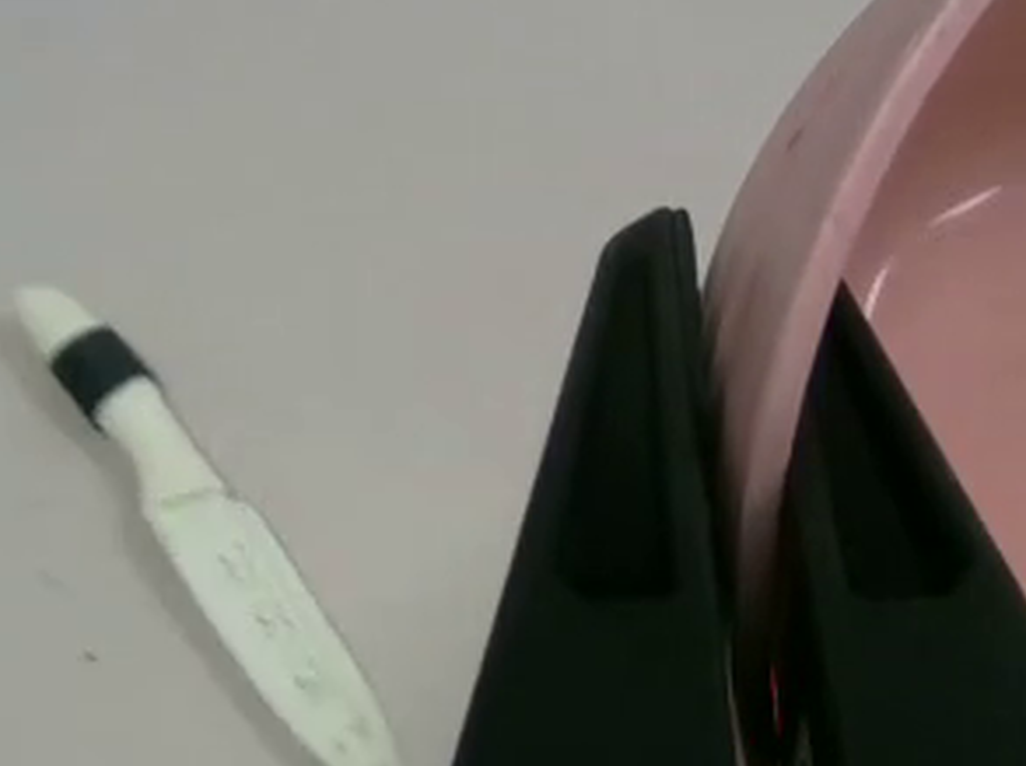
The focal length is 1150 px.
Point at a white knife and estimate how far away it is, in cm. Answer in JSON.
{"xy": [267, 620], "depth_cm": 32.1}
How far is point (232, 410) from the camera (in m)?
0.379
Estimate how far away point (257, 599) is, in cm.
32.4
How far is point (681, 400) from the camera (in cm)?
9.2
